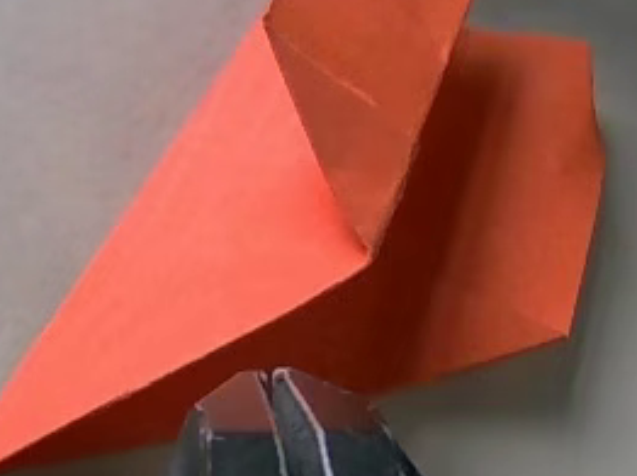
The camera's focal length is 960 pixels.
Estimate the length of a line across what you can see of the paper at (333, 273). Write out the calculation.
True size ≈ 6.1 cm
Opposite edges: (158, 163), (477, 364)
Size in the image = √((477 − 158)² + (364 − 163)²) = 377 px
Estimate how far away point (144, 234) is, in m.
0.145
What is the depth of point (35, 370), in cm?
13.1
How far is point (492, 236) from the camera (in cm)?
16.4
